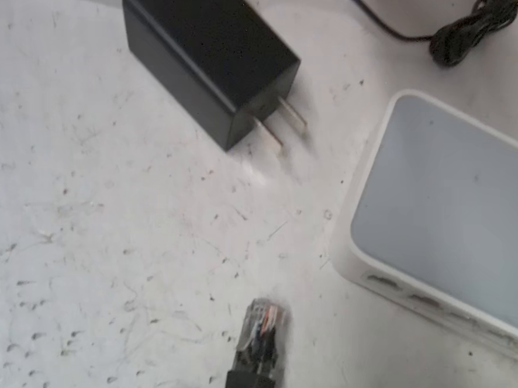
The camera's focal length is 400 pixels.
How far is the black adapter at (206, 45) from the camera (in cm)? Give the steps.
Physical size ≈ 3.9 cm
Opposite edges: (163, 86), (249, 6)
Size in the image = √((249 - 163)² + (86 - 6)²) = 117 px
Distance from the camera = focal length · physical size / size in the image = 400 · 3.9 / 117 = 13.3 cm
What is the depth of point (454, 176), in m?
0.14
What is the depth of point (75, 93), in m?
0.13
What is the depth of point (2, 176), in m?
0.12
